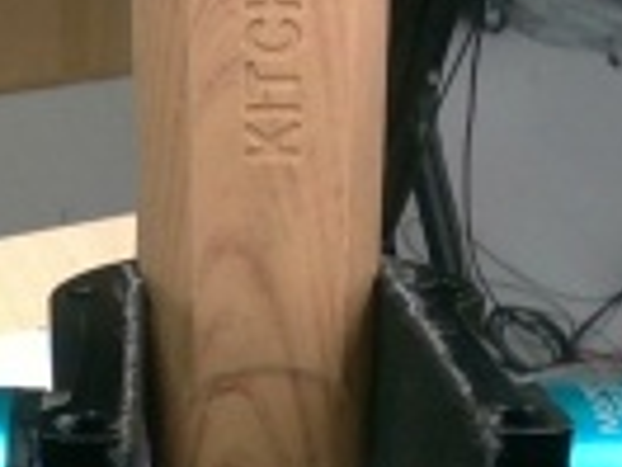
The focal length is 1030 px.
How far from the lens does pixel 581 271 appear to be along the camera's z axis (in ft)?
5.92

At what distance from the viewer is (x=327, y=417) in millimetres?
96

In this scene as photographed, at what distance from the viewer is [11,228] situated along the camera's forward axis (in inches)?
63.60

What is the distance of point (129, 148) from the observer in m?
1.84

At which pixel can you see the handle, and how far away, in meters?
(261,101), 0.092 meters

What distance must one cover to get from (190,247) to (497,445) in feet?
0.11

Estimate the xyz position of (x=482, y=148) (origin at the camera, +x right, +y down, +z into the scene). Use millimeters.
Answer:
(317, -158, 2055)

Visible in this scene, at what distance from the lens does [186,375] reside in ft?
0.31

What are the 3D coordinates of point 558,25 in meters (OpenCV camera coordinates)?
(0.556, -0.474, 2.530)

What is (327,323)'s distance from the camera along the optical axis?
0.312ft

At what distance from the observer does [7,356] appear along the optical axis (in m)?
0.51

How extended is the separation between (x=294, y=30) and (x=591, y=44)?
2.50m

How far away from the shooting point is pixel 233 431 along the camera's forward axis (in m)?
0.10

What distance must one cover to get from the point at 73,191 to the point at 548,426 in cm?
169.8
